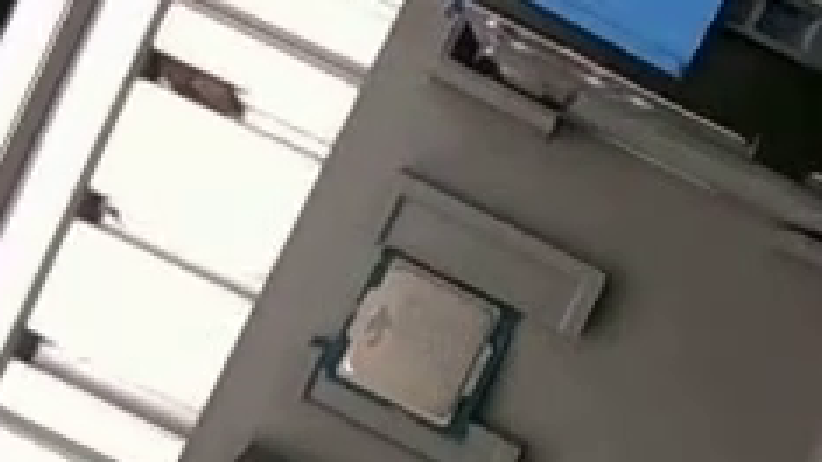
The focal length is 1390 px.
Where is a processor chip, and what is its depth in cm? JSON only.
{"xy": [424, 334], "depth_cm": 34.0}
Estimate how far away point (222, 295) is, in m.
0.357
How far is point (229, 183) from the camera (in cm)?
35.7
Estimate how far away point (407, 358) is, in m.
0.338
